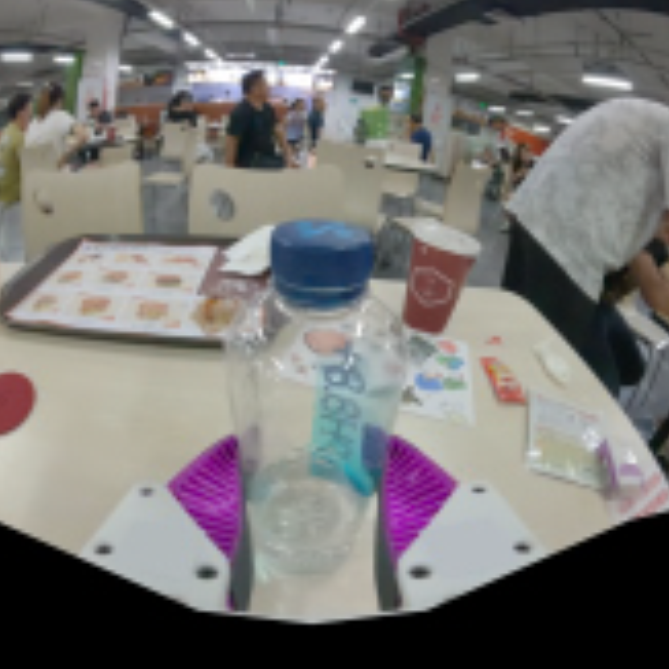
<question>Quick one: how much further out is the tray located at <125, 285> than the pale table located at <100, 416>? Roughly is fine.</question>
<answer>16 centimeters</answer>
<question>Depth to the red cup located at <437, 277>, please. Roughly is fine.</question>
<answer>41 centimeters</answer>
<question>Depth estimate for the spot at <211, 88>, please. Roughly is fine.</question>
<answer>564 centimeters</answer>
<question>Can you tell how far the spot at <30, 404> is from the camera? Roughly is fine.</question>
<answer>24 centimeters</answer>
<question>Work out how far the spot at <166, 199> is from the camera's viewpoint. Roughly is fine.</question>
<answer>326 centimeters</answer>
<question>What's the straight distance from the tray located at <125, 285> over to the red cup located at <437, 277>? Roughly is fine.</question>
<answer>41 centimeters</answer>
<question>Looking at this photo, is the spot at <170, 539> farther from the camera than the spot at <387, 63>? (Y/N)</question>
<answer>N</answer>
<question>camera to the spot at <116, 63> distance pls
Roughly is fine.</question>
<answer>404 centimeters</answer>
